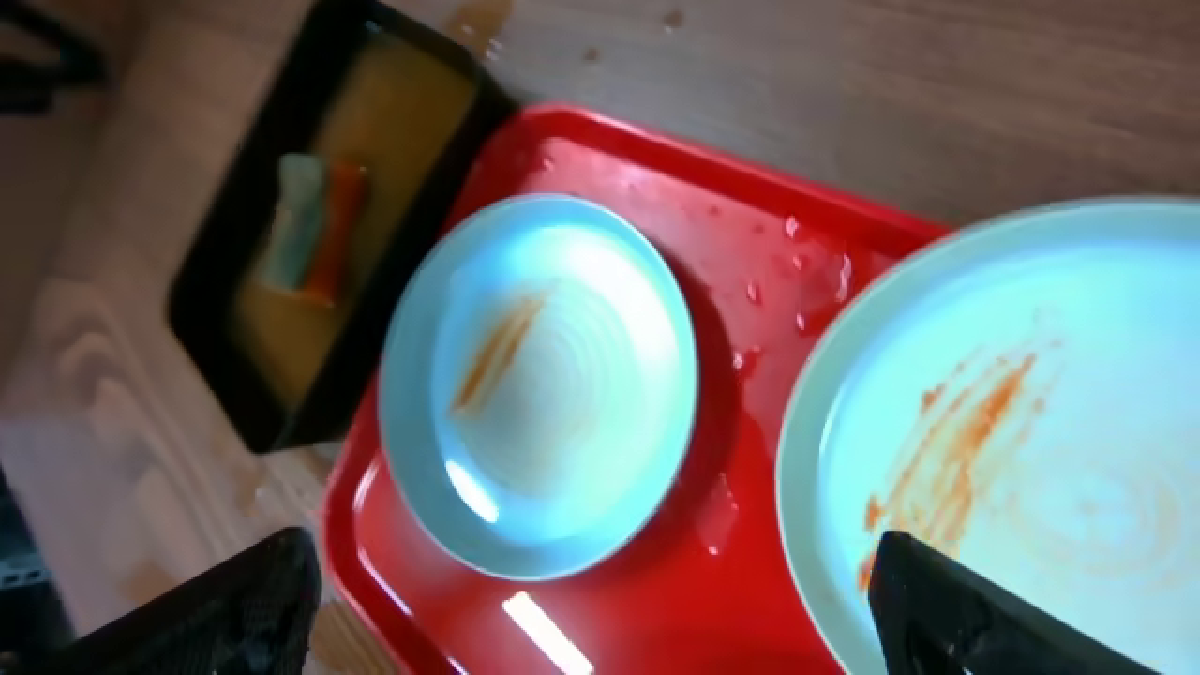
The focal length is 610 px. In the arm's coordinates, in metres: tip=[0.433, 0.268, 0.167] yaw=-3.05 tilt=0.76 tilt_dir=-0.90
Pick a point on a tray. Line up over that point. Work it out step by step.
Tray: pixel (750, 546)
Where the gripper would land: (784, 496)
Error right in the image ≈ -0.018 m
Error up in the image ≈ -0.022 m
Image right, in the arm's axes = (cos(yaw), sin(yaw)) = (cos(-3.05), sin(-3.05)) = (-0.996, -0.091)
Image up, in the arm's axes = (-sin(yaw), cos(yaw)) = (0.091, -0.996)
Move = error right × image right + error up × image up = -0.018 × (-0.996, -0.091) + (-0.022) × (0.091, -0.996) = (0.016, 0.024) m
Target = tip + move = (0.433, 0.268) + (0.016, 0.024) = (0.449, 0.292) m
Distance to move = √(0.016² + 0.024²) = 0.029 m
Lined up before moving (within 0.02 m)? 0.029 ≥ 0.02, so no
